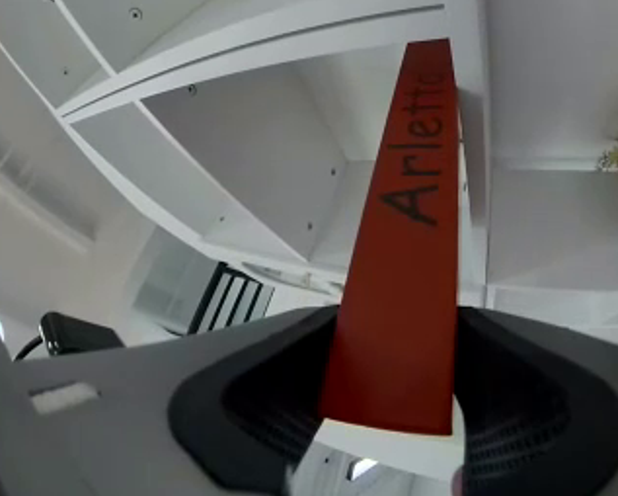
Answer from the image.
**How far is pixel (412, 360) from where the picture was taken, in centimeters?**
8.6

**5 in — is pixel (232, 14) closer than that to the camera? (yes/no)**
No

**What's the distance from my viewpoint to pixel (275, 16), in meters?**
0.133

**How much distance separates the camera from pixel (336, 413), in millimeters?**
87

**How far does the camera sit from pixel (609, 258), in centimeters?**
29.9

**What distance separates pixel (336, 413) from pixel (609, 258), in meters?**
0.475

